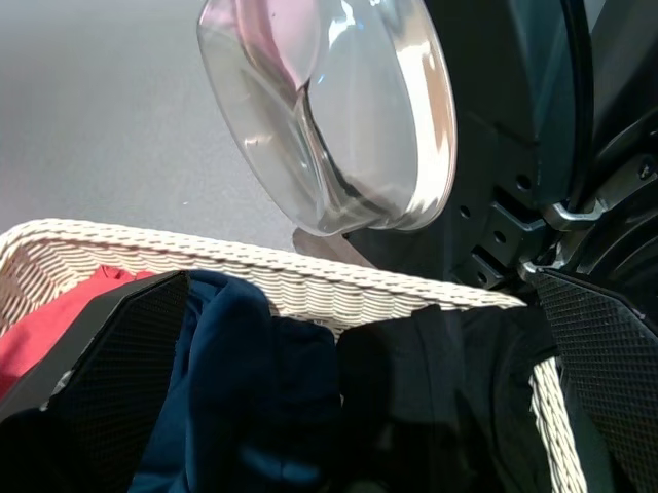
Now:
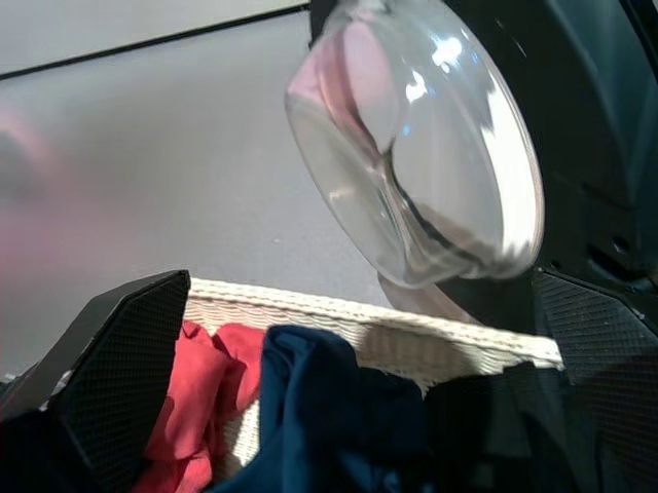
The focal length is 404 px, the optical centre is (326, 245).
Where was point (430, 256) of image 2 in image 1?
[340, 205]
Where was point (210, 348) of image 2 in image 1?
hidden
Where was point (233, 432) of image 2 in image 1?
hidden
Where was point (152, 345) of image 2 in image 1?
on the gripper
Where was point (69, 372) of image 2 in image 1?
on the gripper
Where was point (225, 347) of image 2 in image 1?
hidden
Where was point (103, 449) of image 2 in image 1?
on the gripper
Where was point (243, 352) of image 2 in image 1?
hidden
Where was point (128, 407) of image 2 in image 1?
on the gripper
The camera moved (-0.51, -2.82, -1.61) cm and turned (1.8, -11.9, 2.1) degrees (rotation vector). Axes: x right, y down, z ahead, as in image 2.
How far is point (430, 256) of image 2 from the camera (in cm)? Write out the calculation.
Same point in image 1: (340, 205)
Lens distortion: small
Without the rotation = (340, 205) rotated by (-1.8, 11.9, -2.1) degrees = (424, 215)
Disparity in y = 215 - 256 = -41 px
Pixels from centre = 215 - 245 = -30 px
Depth = (focal length · move down - pixels from centre · move ahead) / disparity = (404 · (-2.82) - (-30) · (-1.61)) / (-41) = (-1139.28 - 48.3) / (-41) = -1187.58 / (-41) = 29.0 cm
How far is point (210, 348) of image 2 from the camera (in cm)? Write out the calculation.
Same point in image 1: hidden, so can't triangulate
Estimated depth ≈ 31.6 cm
